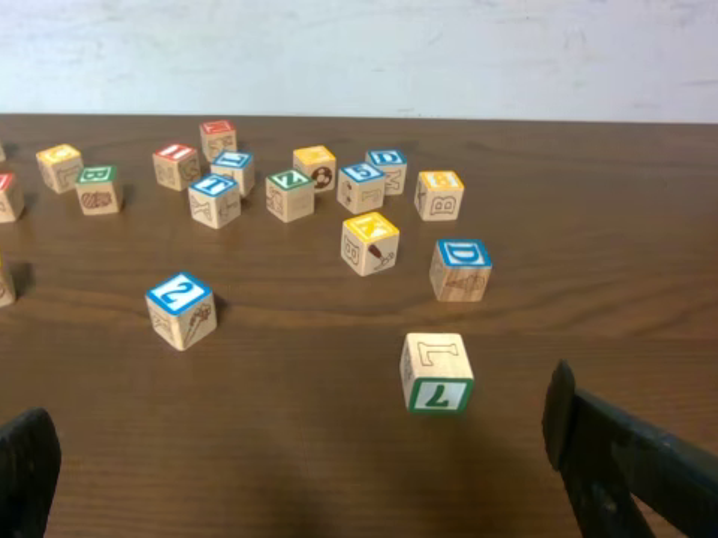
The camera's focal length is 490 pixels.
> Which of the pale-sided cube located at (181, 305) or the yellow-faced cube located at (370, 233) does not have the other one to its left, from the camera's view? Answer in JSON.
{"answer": "the pale-sided cube"}
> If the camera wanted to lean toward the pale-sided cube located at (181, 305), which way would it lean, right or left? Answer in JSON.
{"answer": "left"}
